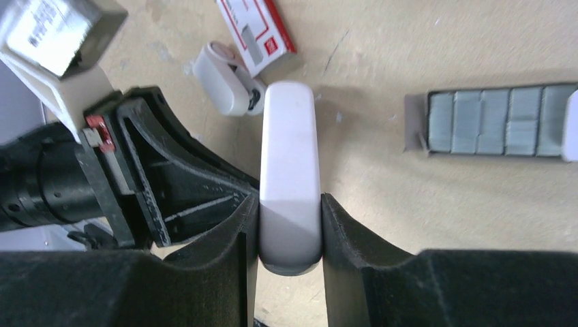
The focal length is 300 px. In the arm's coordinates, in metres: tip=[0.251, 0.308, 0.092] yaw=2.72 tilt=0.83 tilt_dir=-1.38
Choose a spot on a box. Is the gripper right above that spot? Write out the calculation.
Box: pixel (264, 42)
Where the gripper would land: (352, 165)
Offset right in the image ≈ -0.062 m
Offset up in the image ≈ 0.087 m
Image right, in the arm's axes = (cos(yaw), sin(yaw)) = (cos(2.72), sin(2.72)) = (-0.912, 0.409)
Image up, in the arm's axes = (-sin(yaw), cos(yaw)) = (-0.409, -0.912)
Move = offset right × image right + offset up × image up = -0.062 × (-0.912, 0.409) + 0.087 × (-0.409, -0.912) = (0.021, -0.105) m
Target = tip + move = (0.251, 0.308) + (0.021, -0.105) = (0.272, 0.203) m
Length of the move = √(0.021² + (-0.105)²) = 0.107 m
Lined up (within 0.02 m)? 0.107 ≥ 0.02, so no
